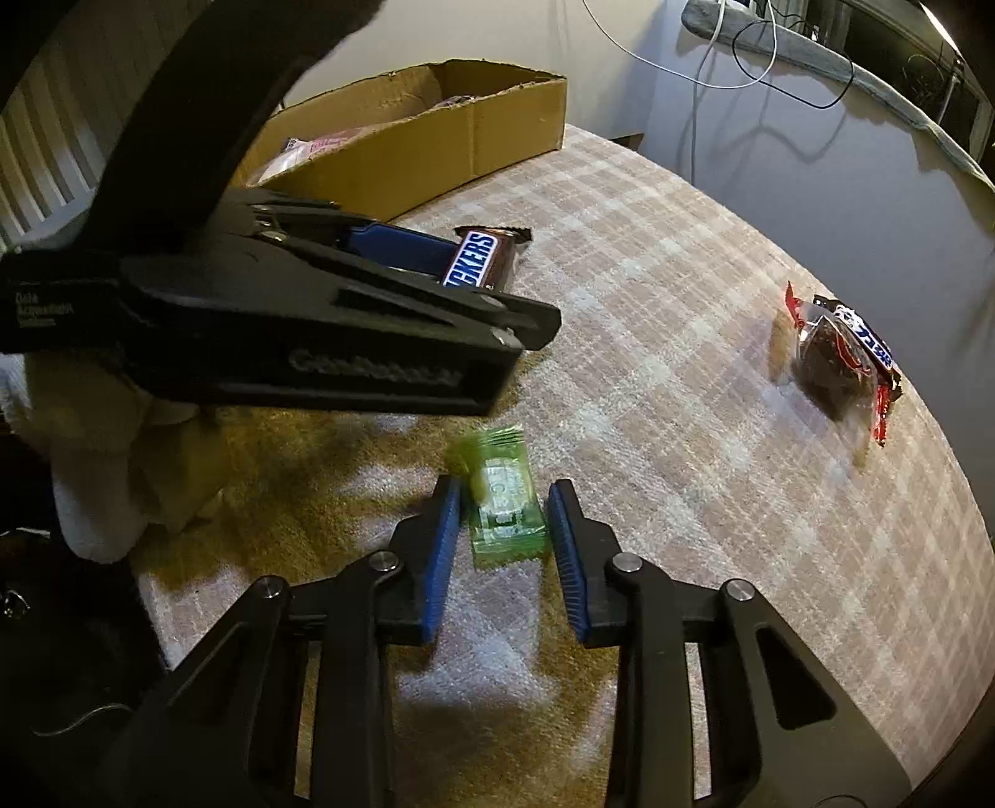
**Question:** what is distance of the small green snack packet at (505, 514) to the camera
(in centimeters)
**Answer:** 11.6 cm

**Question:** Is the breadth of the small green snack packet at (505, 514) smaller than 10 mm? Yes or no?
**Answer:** no

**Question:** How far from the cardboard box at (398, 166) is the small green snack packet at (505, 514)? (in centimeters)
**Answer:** 18.6 cm

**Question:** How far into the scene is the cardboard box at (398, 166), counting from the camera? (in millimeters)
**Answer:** 182 mm

